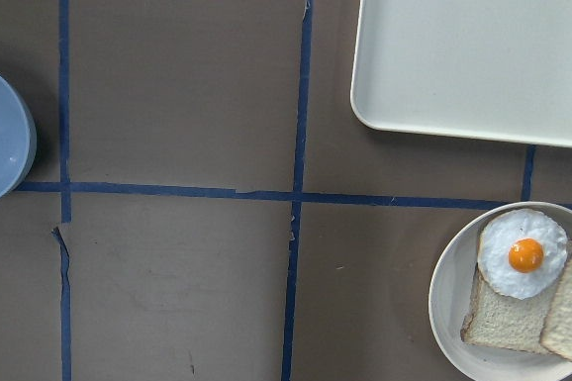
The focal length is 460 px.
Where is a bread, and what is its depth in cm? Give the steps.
Pixel: (500, 321)
Endpoints: (470, 306), (545, 318)
Size in the image = sqrt((545 - 470)^2 + (318 - 306)^2) = 76 px
Physical size ≈ 8.0 cm
Depth = focal length * physical size / size in the image = 460 * 8.0 / 76 = 48.4 cm
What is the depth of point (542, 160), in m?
0.480
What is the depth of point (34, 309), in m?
0.495
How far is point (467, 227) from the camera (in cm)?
46.1
